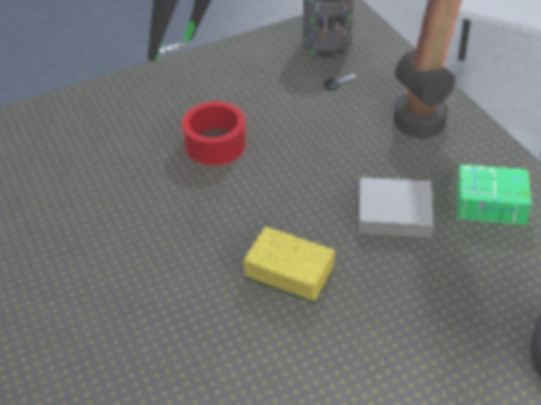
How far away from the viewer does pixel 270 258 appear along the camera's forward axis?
1133 millimetres

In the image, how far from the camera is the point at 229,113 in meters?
1.342

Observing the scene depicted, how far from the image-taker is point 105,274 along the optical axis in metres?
1.172

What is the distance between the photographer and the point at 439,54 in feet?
4.109

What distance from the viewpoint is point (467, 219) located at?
122.3cm

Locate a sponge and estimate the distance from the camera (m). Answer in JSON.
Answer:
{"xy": [290, 264], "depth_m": 1.125}

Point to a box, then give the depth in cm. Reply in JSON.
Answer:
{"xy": [396, 207], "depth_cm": 120.9}

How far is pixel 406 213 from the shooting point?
120.1 cm

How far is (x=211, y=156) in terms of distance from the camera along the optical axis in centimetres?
130.0
